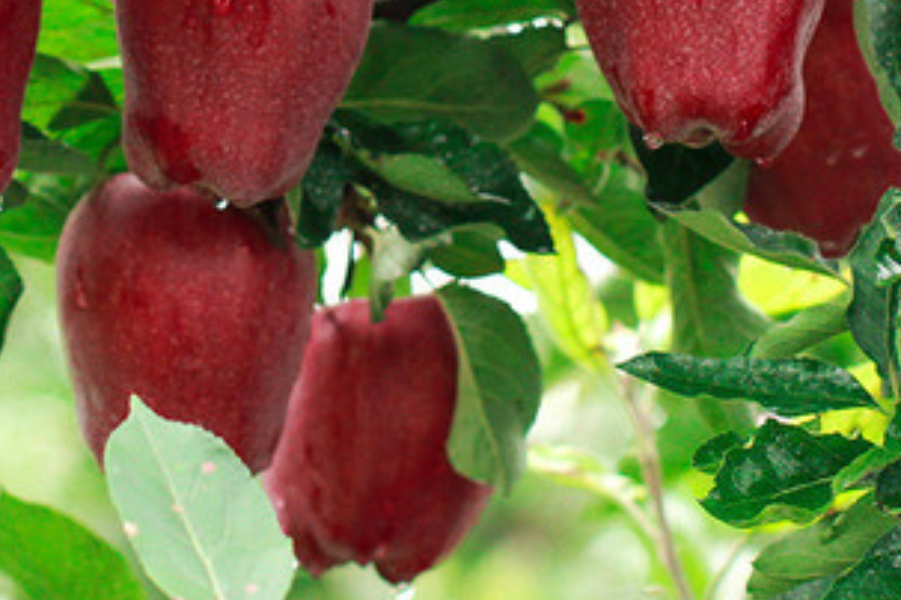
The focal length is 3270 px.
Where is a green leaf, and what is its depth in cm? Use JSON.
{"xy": [753, 381], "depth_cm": 79.2}
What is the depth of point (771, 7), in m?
0.85
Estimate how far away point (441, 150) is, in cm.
95.9
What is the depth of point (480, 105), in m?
0.99
